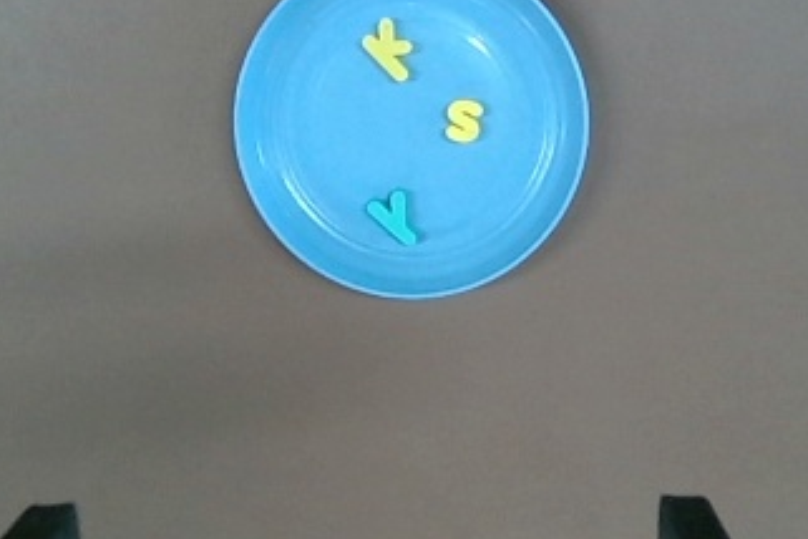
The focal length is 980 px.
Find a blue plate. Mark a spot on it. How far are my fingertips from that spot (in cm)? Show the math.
Where the fingertips would meet: pixel (374, 518), depth ~ 16.4 cm
Blue plate: pixel (414, 164), depth ~ 56.4 cm
Forward = object depth - fingertip depth = 56.4 - 16.4 = 40.0 cm
Right of the fingertips ~ -0.2 cm
Down from the fingertips ~ -5.3 cm
Straight-line distance = sqrt(forward**2 + right**2 + down**2) = sqrt(40.0**2 + (-0.2)**2 + (-5.3)**2) = 40.4 cm
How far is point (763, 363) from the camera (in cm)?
57.6
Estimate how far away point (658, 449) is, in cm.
58.4
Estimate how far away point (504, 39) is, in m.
0.55
